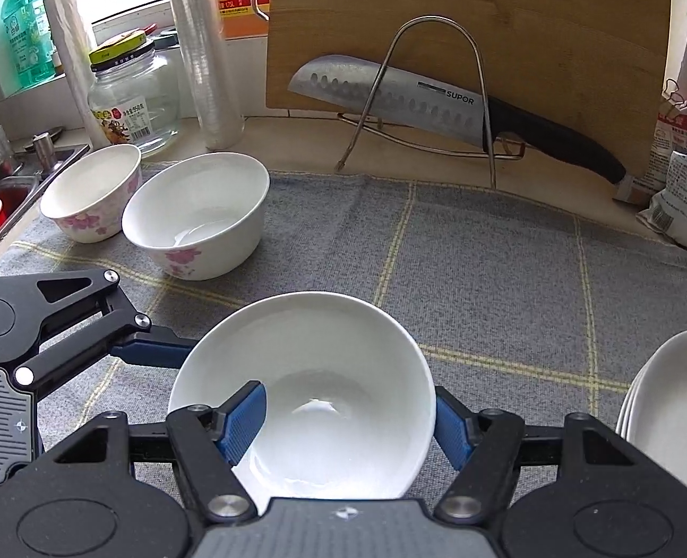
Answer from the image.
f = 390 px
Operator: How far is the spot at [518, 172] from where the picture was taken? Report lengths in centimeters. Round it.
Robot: ~35 centimeters
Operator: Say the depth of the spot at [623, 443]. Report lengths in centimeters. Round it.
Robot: ~7 centimeters
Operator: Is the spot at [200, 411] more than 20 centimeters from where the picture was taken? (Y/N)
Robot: N
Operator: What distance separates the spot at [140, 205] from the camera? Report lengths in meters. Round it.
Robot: ~0.27 meters
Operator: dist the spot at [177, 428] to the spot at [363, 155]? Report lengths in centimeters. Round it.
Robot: ~34 centimeters
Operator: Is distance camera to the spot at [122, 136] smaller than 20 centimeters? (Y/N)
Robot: N
